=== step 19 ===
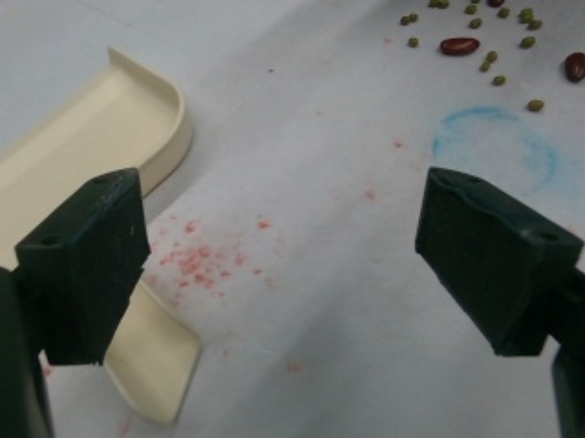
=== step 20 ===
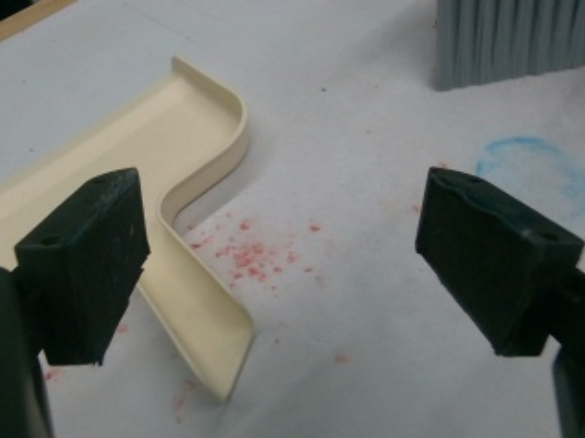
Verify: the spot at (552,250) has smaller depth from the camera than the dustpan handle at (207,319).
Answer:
Yes
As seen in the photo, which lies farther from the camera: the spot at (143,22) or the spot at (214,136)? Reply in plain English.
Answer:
Between the spot at (143,22) and the spot at (214,136), the one lying at greater depth is the spot at (143,22).
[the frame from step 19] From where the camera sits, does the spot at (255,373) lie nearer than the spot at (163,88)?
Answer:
Yes
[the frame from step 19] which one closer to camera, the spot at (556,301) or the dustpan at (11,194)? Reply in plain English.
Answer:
Between the spot at (556,301) and the dustpan at (11,194), the one that comes first in depth is the spot at (556,301).
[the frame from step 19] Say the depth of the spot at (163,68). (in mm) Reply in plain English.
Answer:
The spot at (163,68) appears at a camera distance of 232 millimetres.
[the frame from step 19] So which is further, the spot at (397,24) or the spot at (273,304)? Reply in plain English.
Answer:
Comparing the spot at (273,304) and the spot at (397,24), the more distant object is the spot at (397,24).
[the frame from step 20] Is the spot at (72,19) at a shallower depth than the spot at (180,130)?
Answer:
No
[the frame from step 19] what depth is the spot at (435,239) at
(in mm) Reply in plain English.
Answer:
The spot at (435,239) lies at roughly 104 millimetres from the camera.
